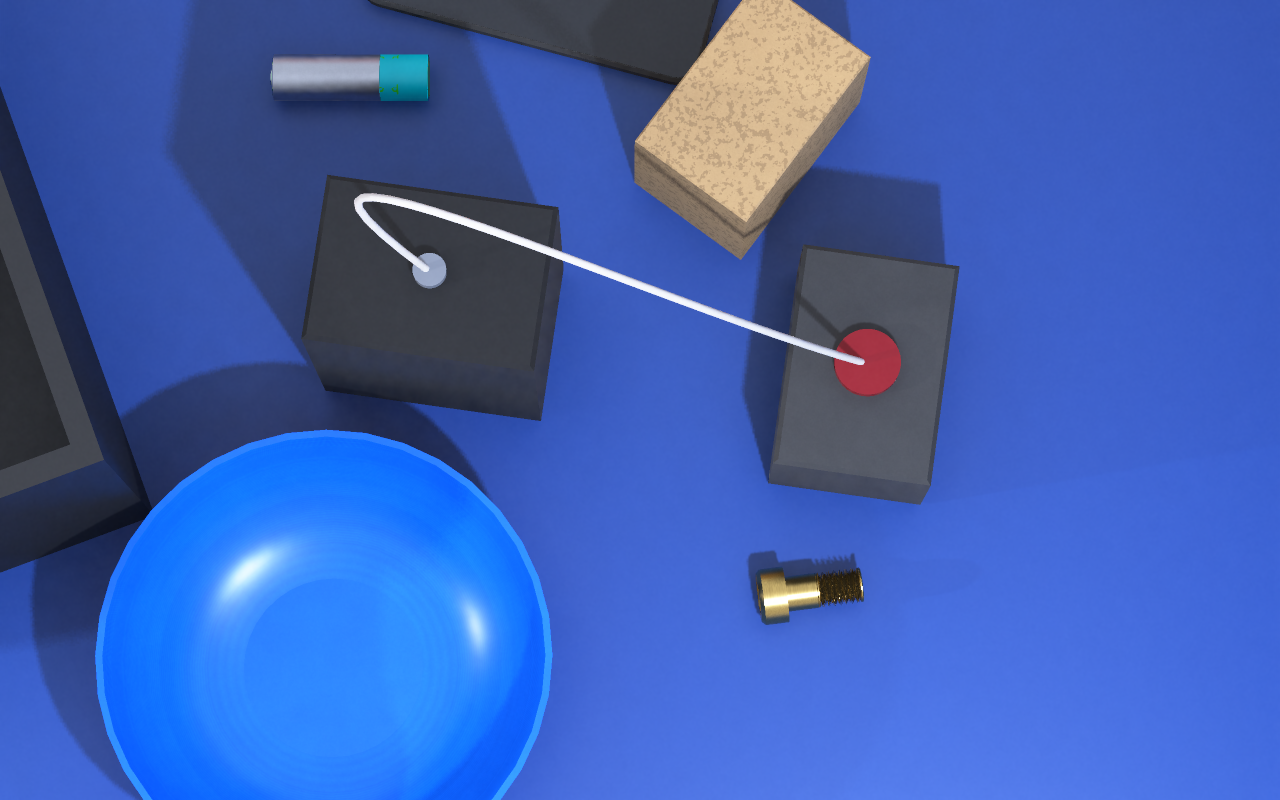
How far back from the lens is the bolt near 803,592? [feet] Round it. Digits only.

6

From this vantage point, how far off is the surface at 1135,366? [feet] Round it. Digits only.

6

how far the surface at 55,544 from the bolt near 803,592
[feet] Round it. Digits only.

1

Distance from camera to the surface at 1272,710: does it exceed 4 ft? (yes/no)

yes

